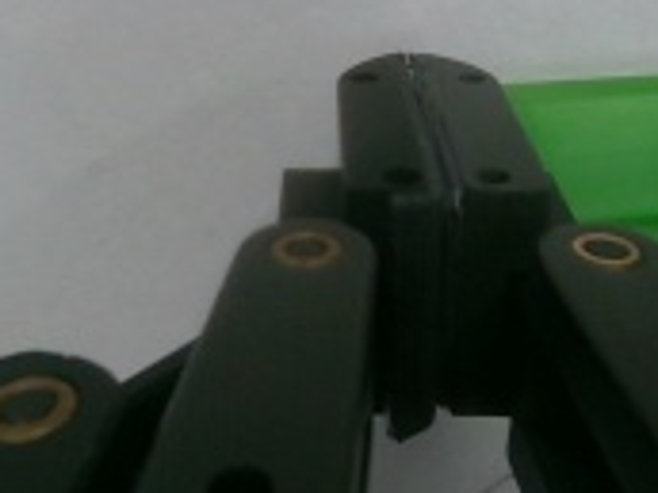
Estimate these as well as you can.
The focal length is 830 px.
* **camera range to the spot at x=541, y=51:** 113 mm
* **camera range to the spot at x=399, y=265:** 80 mm
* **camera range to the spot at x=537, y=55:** 113 mm
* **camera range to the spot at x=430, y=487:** 104 mm
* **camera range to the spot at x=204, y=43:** 114 mm
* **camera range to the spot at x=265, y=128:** 112 mm
